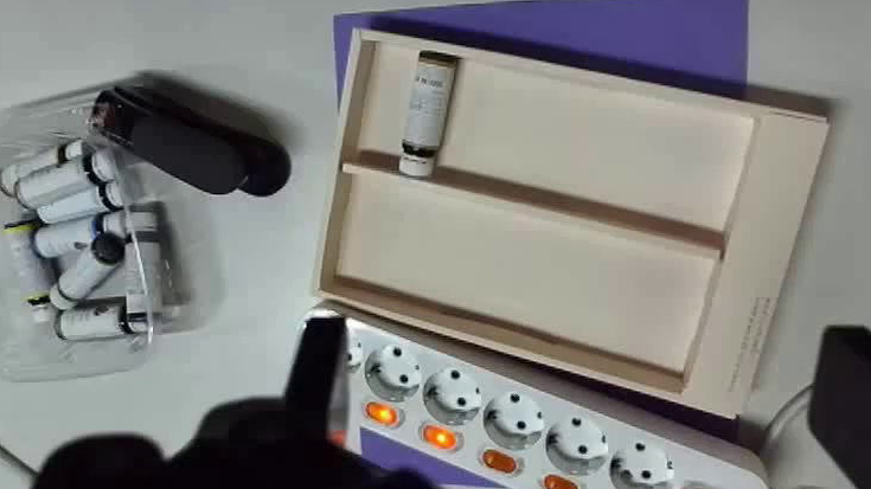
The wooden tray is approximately one hundred eighty-five millimetres in width.
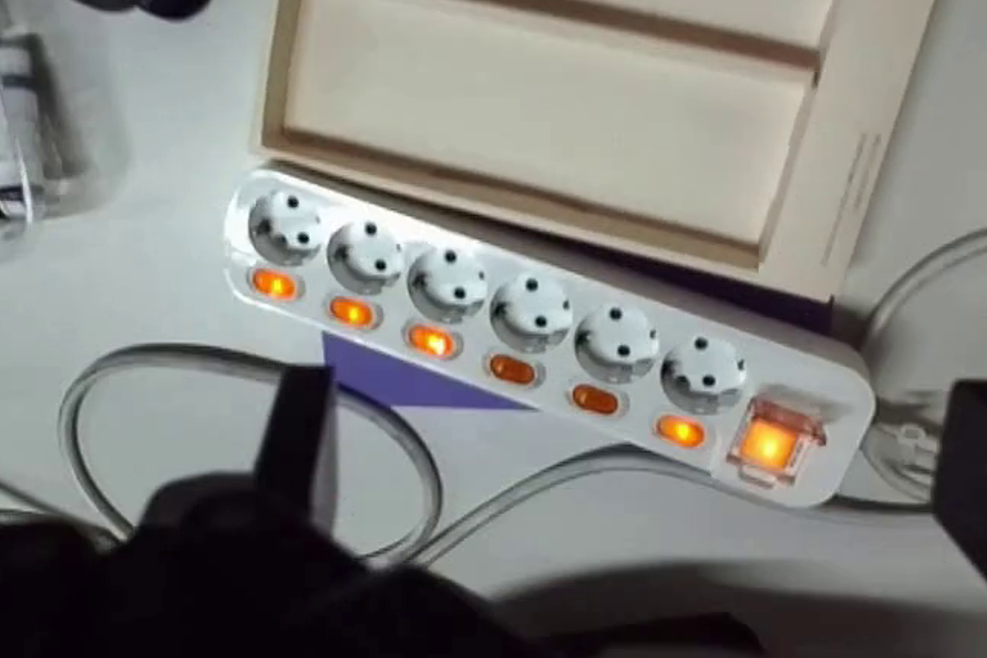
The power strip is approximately seventy-eight millimetres in width.
